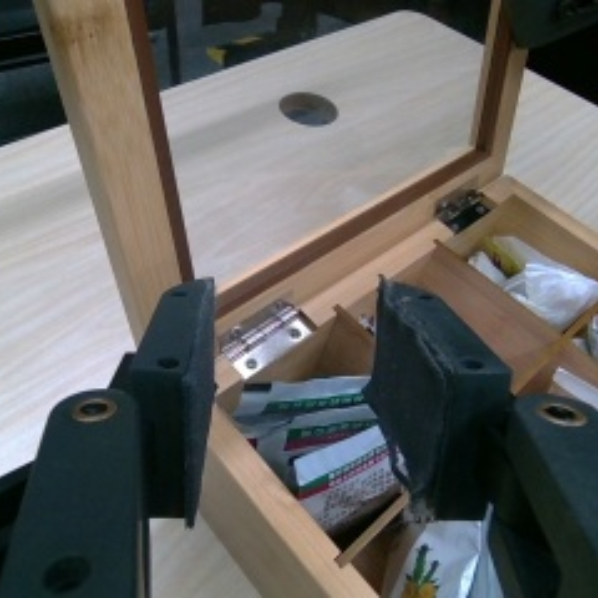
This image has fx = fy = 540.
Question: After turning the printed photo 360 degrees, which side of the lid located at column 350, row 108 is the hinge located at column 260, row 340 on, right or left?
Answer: left

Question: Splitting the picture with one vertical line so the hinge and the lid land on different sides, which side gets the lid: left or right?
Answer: right

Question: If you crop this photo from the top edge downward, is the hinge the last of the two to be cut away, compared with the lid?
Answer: yes

